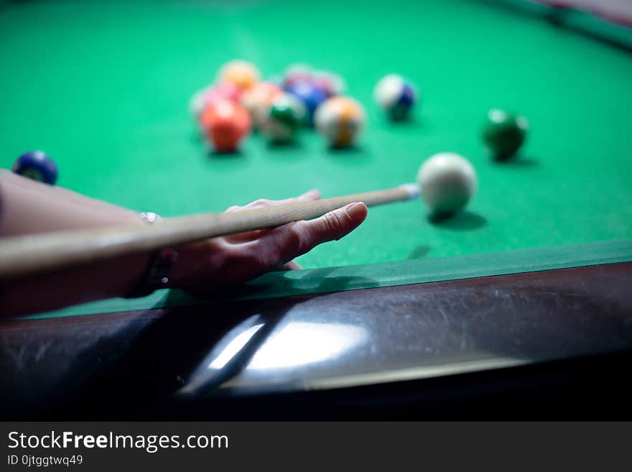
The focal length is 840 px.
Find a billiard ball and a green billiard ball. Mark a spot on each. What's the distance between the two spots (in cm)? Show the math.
Billiard ball: pixel (447, 182), depth ≈ 82.3 cm
Green billiard ball: pixel (503, 133), depth ≈ 94.6 cm
Offset in the image plane ≈ 10.4 cm
Depth offset = 94.6 − 82.3 = 12.3 cm
Straight-line distance = √(offset in the image plane² + depth offset²) = √(10.4² + 12.3²) = 16.1 cm
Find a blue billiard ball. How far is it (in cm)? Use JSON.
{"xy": [395, 96], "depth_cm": 109.1}
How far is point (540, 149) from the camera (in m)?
0.983
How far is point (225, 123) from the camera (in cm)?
99.3
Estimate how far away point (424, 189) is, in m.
0.834
